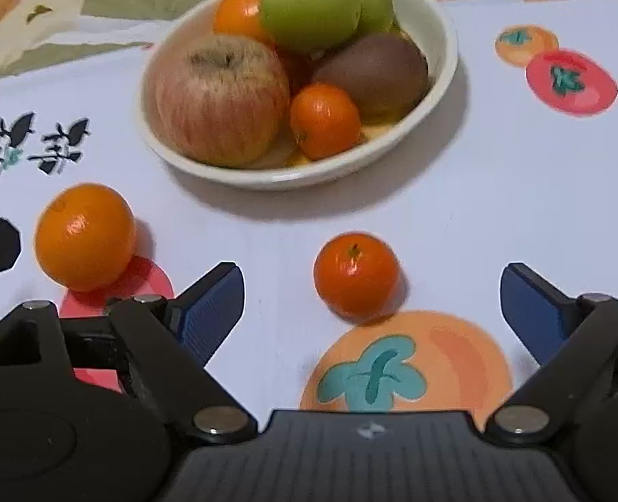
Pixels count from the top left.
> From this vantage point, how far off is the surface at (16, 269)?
That's 28.6 centimeters.
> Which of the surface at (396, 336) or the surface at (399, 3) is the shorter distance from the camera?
Closer: the surface at (396, 336)
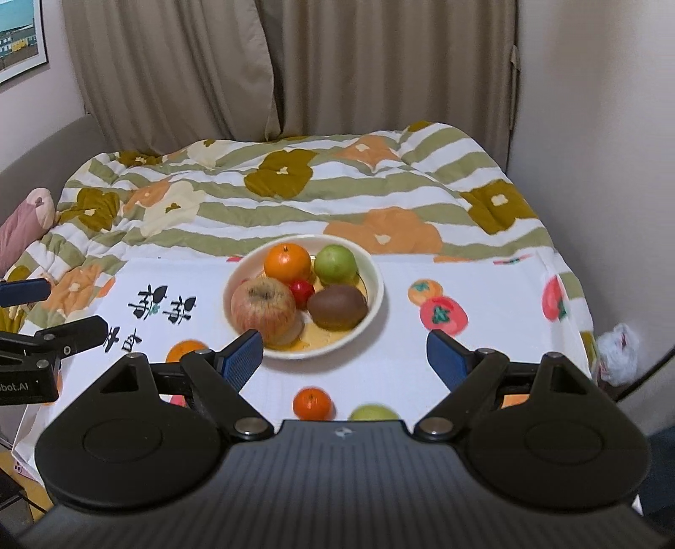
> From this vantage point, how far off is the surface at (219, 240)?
That's 83.5 centimeters.
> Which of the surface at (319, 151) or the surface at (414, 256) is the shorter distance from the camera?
Closer: the surface at (414, 256)
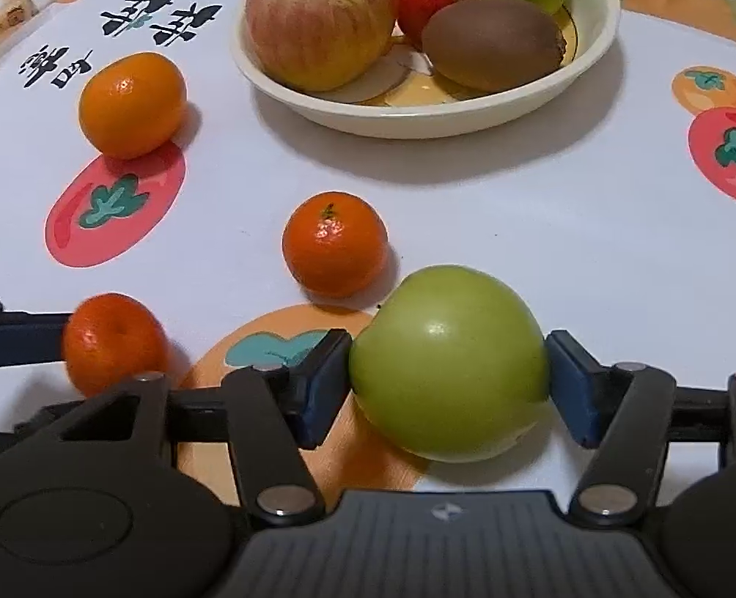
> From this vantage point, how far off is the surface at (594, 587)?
That's 4.5 centimeters.
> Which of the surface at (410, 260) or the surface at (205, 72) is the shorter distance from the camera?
Closer: the surface at (410, 260)
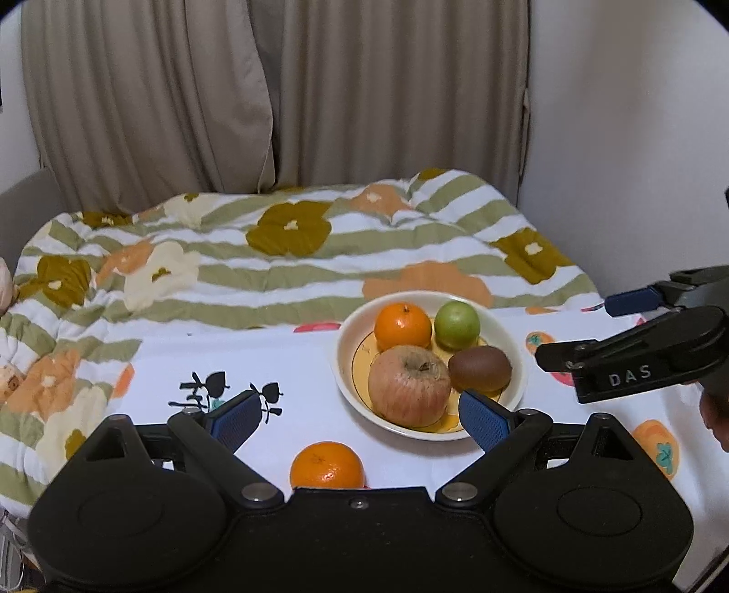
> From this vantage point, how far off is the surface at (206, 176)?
That's 119.4 centimeters.
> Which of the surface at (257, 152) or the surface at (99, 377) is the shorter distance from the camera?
Closer: the surface at (99, 377)
